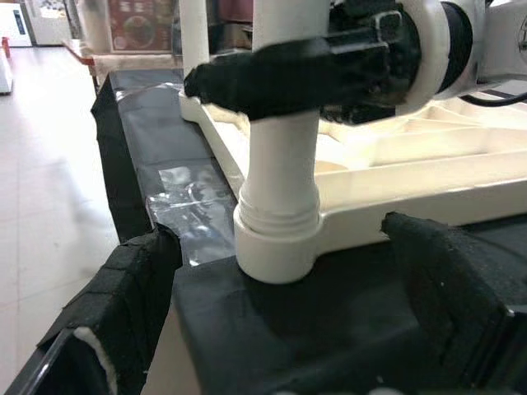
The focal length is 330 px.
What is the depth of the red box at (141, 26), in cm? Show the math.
Real size: about 17.9 cm
Edges: (109, 26), (170, 26)
Size in the image = 170 - 109 = 61 px
Depth = focal length * real size / size in the image = 330 * 17.9 / 61 = 96.8 cm
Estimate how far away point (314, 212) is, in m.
0.198
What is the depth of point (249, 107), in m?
0.125
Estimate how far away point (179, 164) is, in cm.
34.9
